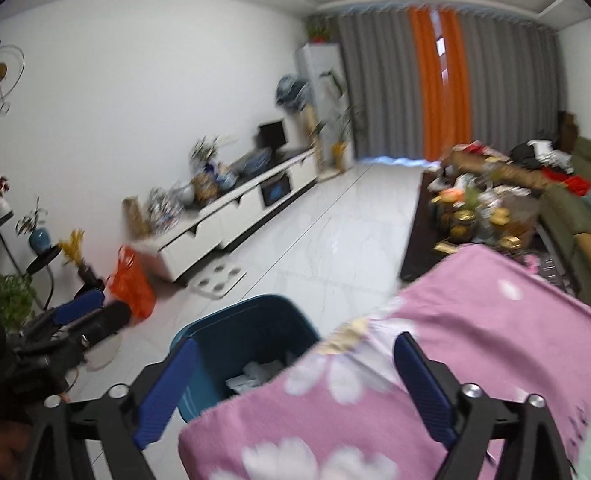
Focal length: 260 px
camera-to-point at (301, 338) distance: 0.35 m
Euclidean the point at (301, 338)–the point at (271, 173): 1.98 m
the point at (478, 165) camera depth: 1.66 m
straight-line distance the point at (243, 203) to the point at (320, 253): 0.70 m
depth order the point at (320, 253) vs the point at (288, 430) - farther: the point at (320, 253)
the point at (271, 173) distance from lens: 2.19 m
